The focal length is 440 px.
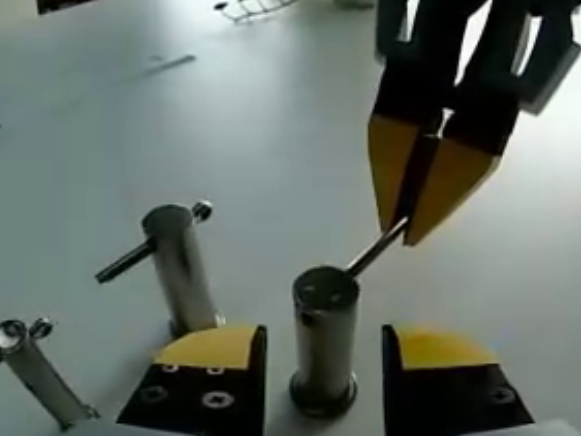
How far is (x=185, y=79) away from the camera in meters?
0.439

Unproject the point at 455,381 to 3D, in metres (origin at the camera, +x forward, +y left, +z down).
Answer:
(0.082, -0.033, 0.035)

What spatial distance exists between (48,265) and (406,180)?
7.72 inches

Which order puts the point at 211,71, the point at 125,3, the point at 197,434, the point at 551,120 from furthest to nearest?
the point at 125,3 > the point at 211,71 > the point at 551,120 > the point at 197,434

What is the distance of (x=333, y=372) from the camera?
14.6 centimetres

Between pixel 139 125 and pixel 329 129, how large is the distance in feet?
0.536

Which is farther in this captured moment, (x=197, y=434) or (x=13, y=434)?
(x=13, y=434)

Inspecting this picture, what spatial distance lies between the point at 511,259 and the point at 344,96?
238 mm

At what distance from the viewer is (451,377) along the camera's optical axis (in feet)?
0.277

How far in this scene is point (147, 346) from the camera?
0.186m

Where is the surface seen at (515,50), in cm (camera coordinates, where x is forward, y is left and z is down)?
(12.6, -7.7, -5.4)

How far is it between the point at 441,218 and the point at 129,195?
0.672 feet

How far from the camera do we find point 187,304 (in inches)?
6.71

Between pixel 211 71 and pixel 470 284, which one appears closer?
pixel 470 284

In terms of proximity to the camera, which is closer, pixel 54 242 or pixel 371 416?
pixel 371 416

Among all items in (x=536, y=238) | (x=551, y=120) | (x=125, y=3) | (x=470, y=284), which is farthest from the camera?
(x=125, y=3)

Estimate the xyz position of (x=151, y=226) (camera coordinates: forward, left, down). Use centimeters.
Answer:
(15.1, 4.9, 0.4)

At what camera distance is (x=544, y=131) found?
34.2 centimetres

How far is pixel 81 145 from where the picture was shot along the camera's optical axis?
12.94 inches

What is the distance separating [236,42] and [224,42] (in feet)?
0.057

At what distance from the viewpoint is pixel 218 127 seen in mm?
353

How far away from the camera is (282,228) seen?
0.251 meters

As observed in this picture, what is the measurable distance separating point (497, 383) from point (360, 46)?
52.6cm
